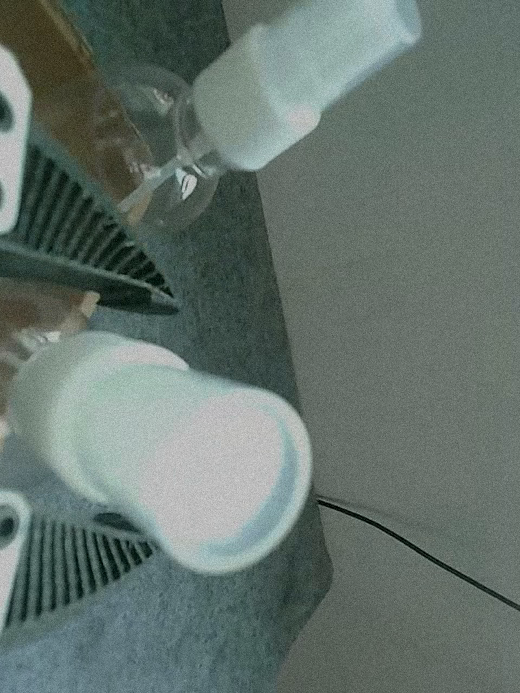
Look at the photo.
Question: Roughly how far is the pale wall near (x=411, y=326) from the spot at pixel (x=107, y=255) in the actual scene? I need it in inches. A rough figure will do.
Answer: About 9 in

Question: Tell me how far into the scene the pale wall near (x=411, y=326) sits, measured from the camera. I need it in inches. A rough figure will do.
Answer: About 12 in

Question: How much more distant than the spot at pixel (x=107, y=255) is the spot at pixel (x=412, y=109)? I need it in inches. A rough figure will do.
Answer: About 6 in

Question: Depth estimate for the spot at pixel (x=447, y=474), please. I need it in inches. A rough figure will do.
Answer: About 13 in

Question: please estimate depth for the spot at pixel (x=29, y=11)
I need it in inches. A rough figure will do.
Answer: About 6 in

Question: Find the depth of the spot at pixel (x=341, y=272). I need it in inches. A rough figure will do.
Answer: About 12 in

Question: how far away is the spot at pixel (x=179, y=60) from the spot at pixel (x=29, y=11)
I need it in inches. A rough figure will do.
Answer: About 5 in

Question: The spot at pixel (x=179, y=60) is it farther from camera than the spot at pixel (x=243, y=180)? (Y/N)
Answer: N

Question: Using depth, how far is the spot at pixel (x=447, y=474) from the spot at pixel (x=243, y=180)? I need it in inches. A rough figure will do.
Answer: About 9 in

